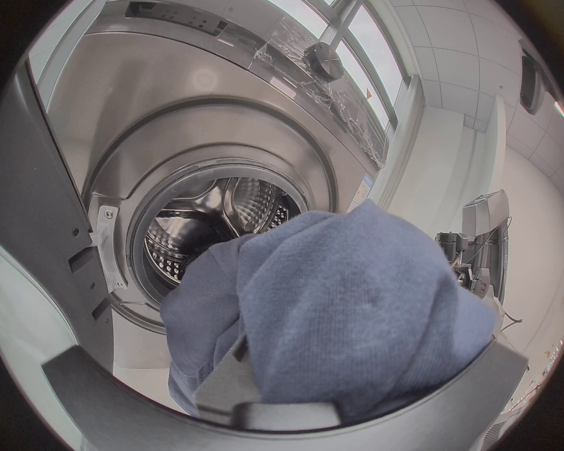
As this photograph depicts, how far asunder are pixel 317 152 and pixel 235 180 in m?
0.312

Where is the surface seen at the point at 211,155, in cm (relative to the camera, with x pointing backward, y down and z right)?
(-15.3, -7.8, -7.8)

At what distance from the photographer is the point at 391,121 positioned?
1.518 metres

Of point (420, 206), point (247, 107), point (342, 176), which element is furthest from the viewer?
point (420, 206)

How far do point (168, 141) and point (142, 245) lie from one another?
12.6 cm

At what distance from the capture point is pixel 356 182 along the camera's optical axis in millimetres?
306

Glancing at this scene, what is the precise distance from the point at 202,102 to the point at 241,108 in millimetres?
42

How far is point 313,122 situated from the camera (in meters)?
0.184

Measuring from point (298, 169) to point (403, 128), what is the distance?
2.245 metres

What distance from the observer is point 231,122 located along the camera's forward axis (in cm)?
14.5

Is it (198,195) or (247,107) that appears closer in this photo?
(247,107)

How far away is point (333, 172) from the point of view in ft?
0.841

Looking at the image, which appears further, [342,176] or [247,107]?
[342,176]

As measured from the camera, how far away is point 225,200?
1.544 feet

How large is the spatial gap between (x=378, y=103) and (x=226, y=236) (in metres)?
2.111

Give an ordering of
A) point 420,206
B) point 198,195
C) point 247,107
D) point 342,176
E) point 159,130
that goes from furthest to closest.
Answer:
point 420,206, point 198,195, point 342,176, point 247,107, point 159,130

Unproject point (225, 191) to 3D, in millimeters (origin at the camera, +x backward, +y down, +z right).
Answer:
(-454, -104, -173)

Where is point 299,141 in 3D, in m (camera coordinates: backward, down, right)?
(-0.198, -0.117, 0.026)

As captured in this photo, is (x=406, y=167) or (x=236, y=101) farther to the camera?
(x=406, y=167)

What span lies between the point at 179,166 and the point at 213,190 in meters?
0.307

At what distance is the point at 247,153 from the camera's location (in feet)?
0.571

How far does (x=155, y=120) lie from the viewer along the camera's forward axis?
0.335 ft

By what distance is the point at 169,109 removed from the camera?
0.103 metres
